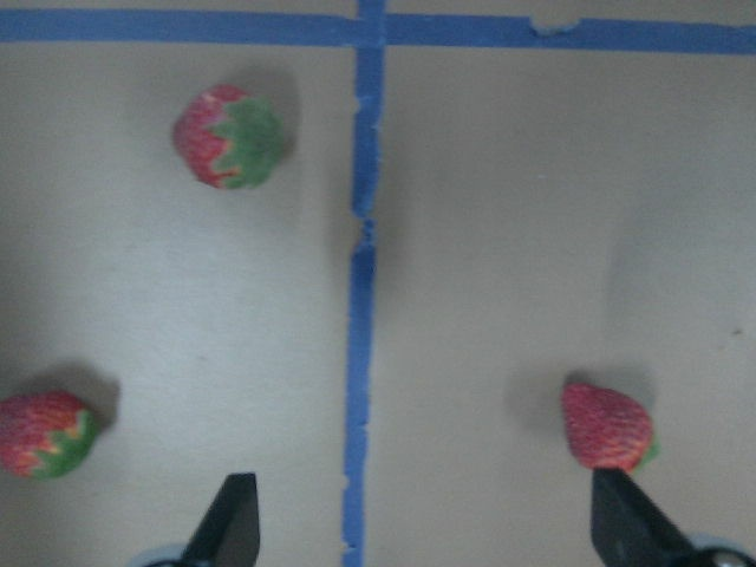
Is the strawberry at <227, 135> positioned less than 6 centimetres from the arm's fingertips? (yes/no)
No
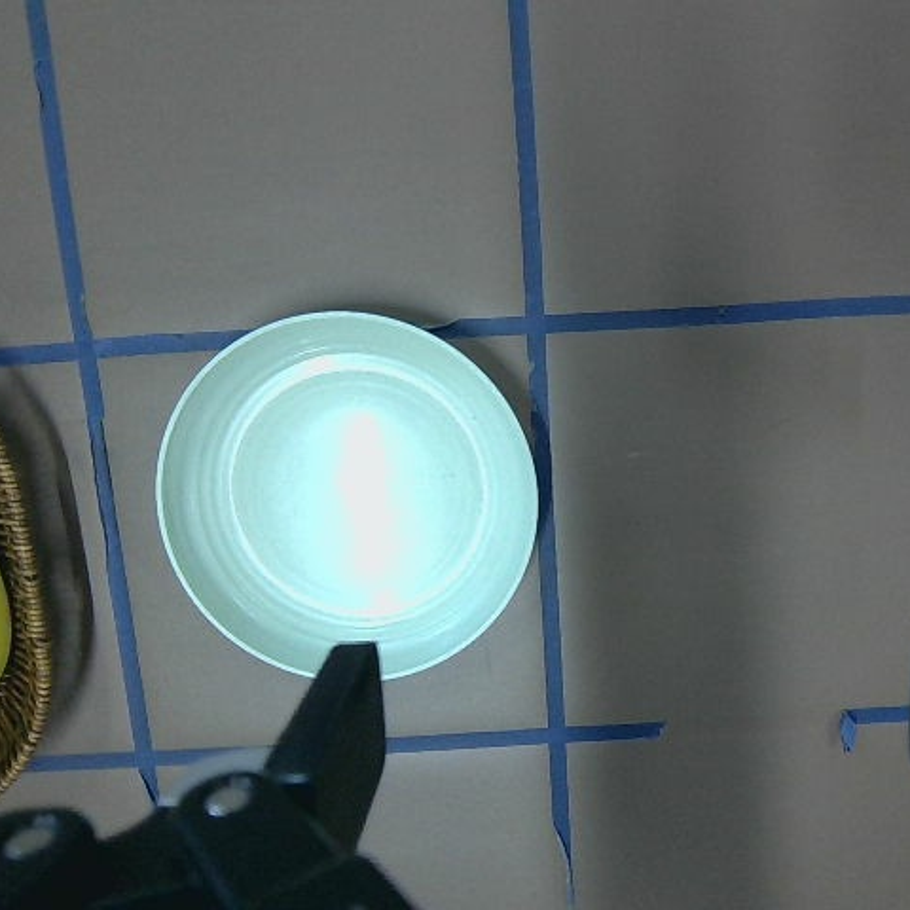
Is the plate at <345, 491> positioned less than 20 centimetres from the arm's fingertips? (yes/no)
No
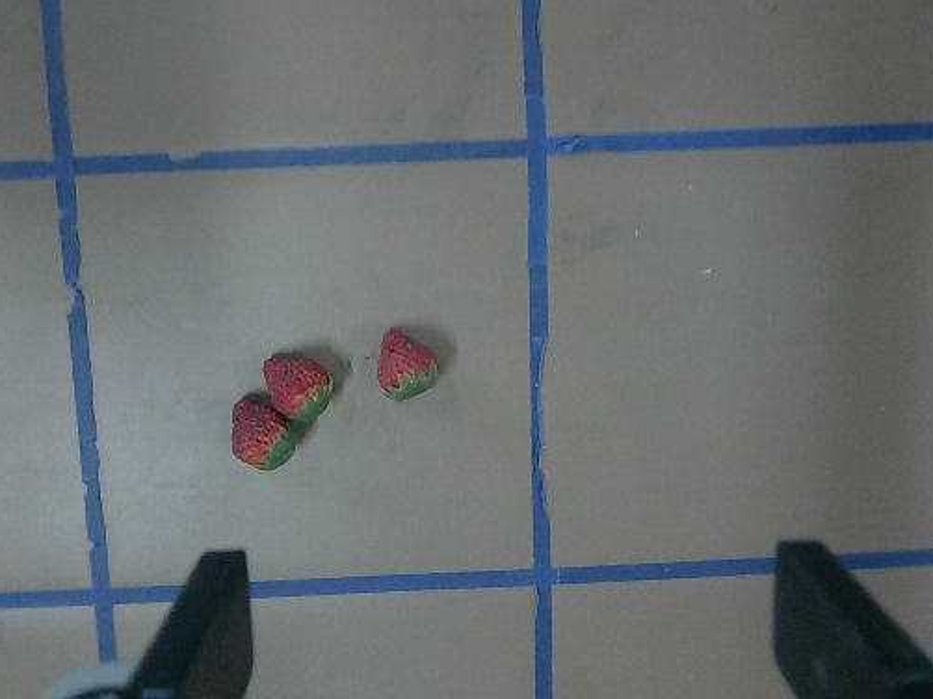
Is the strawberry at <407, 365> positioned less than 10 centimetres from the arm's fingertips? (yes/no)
No
